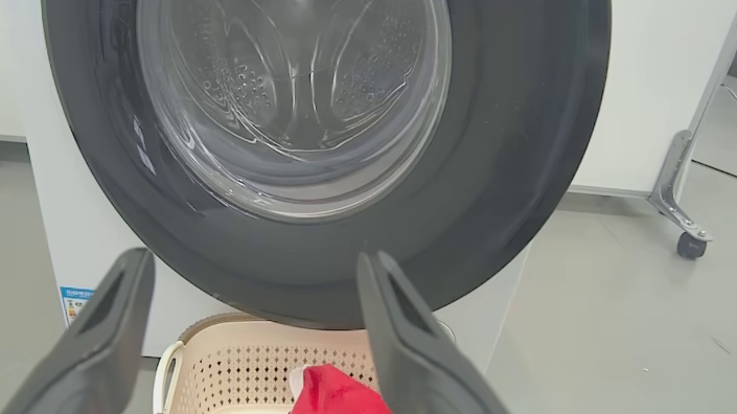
Determine whether the surface at (238, 397) is positioned at a distance of less than 50 inches from the camera.
(a) Yes (b) No
Answer:
(a)
Quick one: depth of the surface at (462, 303)?
(a) 25.5 inches (b) 44.2 inches
Answer:
(a)
Using depth, how far is the surface at (185, 15) from the surface at (167, 225)?
(a) 5.7 inches (b) 12.4 inches (c) 8.4 inches
Answer:
(c)
Which of the two, the surface at (185, 15) or the surface at (219, 394), is further from the camera?
(a) the surface at (185, 15) (b) the surface at (219, 394)
Answer:
(b)
Camera-to-surface at (232, 323) range?
(a) 10.9 inches (b) 97.1 inches (c) 22.7 inches (d) 46.9 inches
Answer:
(c)
Would you say the surface at (167, 225) lies more than 9 inches from where the camera is?
(a) Yes (b) No
Answer:
(a)
What distance is the surface at (206, 342) from the camera at?
(a) 33.9 inches (b) 22.2 inches (c) 14.6 inches
Answer:
(b)
What's the as-the-crow-flies distance from the surface at (462, 303) to the surface at (238, 397)?
(a) 7.9 inches (b) 11.5 inches (c) 5.4 inches (d) 16.8 inches
Answer:
(b)
